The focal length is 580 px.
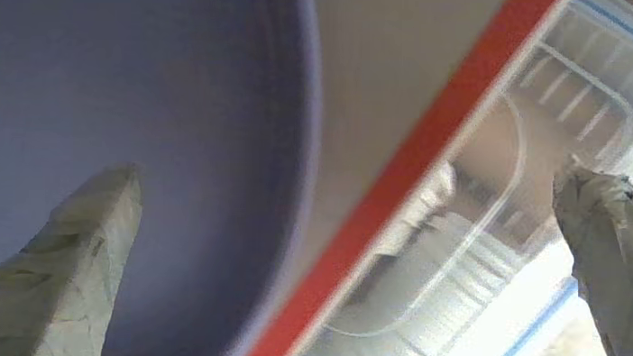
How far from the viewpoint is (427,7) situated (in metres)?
0.142

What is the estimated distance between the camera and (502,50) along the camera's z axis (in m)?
0.133

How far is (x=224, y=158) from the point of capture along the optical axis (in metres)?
0.163

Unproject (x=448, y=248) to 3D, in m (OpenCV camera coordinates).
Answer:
(0.083, 0.045, 0.365)

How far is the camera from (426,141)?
141 mm

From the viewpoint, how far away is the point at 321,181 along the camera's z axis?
0.512ft

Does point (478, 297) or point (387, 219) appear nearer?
point (387, 219)

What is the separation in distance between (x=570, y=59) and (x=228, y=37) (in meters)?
0.244

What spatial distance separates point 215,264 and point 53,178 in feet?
0.246

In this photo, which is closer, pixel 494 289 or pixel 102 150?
pixel 102 150

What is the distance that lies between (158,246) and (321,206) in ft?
0.177

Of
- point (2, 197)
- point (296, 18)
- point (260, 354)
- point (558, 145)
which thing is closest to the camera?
point (296, 18)

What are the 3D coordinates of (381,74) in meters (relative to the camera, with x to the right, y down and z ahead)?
(0.016, -0.026, 0.148)

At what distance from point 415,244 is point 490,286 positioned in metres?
0.055

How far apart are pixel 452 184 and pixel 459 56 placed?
255mm

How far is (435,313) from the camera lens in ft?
1.164

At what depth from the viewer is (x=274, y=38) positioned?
0.148 metres

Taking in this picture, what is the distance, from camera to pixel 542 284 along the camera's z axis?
326mm

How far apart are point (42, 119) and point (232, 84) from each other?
0.270ft

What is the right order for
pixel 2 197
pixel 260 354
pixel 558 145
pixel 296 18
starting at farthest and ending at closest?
pixel 558 145
pixel 2 197
pixel 260 354
pixel 296 18

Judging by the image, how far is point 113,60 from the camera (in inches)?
7.24

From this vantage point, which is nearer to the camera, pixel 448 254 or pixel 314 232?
pixel 314 232

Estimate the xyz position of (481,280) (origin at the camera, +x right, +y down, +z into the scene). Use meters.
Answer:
(0.099, 0.062, 0.347)
